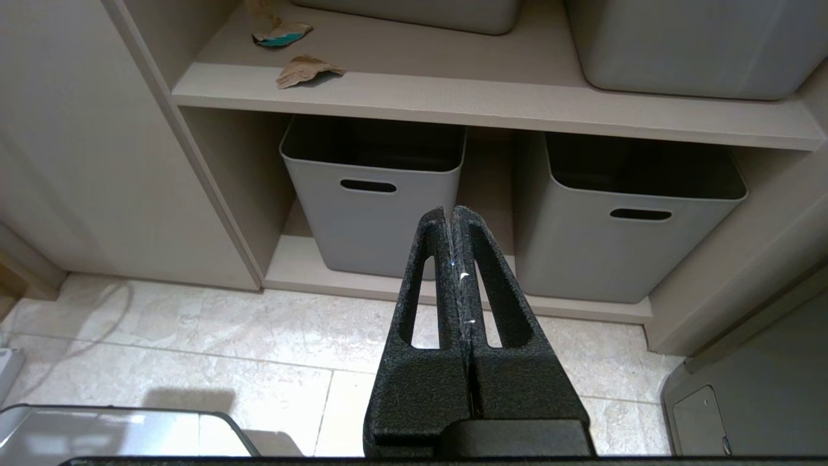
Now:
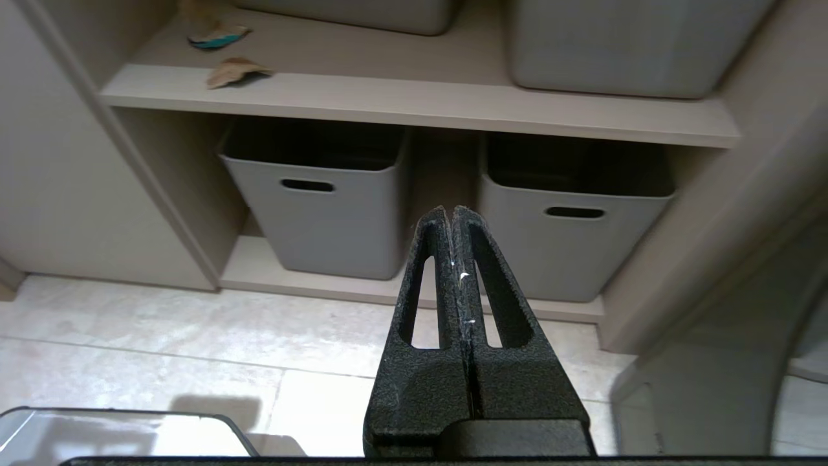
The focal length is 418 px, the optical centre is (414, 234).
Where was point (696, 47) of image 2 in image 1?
[787, 48]
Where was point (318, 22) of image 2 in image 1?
[379, 21]
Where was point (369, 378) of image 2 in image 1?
hidden
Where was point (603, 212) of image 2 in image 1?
[670, 214]
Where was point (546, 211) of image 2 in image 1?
[612, 213]
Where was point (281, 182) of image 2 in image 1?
[340, 183]
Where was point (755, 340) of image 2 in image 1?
out of view
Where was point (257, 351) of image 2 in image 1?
[304, 351]
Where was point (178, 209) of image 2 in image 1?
[232, 209]
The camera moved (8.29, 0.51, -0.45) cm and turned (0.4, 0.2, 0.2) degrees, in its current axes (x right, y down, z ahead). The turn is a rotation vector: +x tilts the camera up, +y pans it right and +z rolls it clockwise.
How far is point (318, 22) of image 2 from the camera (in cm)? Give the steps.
Match in image 1: (379, 21)
Lens distortion: small
Without the rotation = (379, 21) rotated by (-0.4, -0.2, -0.2) degrees = (377, 25)
Shift in x = 377 - 318 = 59 px
Pixels from centre = 377 - 414 = -37 px
Depth = (focal length * move right - pixels from centre * move ahead) / shift = (418 * 8.29 - (-37) * (-0.45)) / 59 = (3465.22 - 16.65) / 59 = 3448.57 / 59 = 58.5 cm
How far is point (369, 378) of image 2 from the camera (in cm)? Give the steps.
Match in image 1: hidden, so can't triangulate
Depth by eye: about 71.1 cm
